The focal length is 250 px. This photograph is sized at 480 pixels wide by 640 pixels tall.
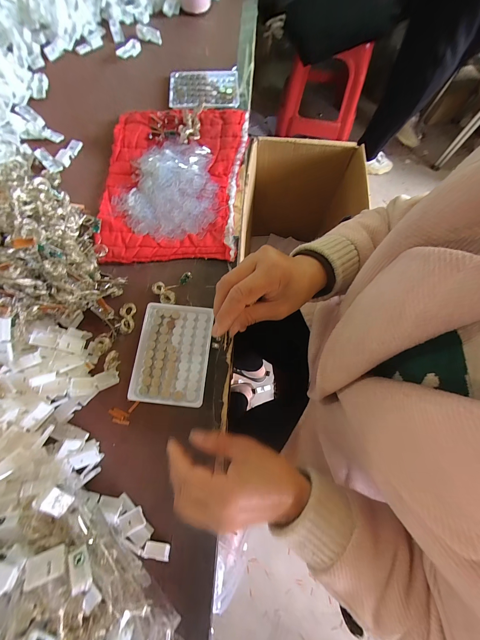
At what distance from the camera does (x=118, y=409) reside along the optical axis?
1.062ft

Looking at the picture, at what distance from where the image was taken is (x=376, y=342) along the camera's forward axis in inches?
8.57

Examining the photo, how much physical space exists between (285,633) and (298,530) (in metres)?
1.06

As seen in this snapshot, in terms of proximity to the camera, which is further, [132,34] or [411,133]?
[411,133]

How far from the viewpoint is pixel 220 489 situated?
0.21m

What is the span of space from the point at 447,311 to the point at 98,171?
531mm

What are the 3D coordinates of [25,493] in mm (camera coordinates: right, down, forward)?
(-214, 173, 252)

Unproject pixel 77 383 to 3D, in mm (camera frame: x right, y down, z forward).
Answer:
(-195, 76, 301)

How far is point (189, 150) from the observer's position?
1.433 feet

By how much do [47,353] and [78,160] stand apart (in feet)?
1.16

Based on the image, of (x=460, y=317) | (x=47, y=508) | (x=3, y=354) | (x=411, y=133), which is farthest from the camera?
(x=411, y=133)

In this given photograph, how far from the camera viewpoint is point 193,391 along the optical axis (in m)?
0.32

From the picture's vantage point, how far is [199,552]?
0.28m

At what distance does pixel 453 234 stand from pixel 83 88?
27.61 inches

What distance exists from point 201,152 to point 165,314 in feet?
0.97

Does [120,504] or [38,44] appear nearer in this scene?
[120,504]

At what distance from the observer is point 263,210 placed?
101.5 cm

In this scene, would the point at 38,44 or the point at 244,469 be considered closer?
the point at 244,469

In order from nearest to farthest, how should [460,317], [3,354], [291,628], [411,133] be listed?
[460,317], [3,354], [291,628], [411,133]

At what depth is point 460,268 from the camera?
0.17 metres

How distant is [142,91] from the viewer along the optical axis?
535 mm

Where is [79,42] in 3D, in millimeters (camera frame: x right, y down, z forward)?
(-343, -594, 539)

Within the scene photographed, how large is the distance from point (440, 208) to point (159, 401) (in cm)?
34.3
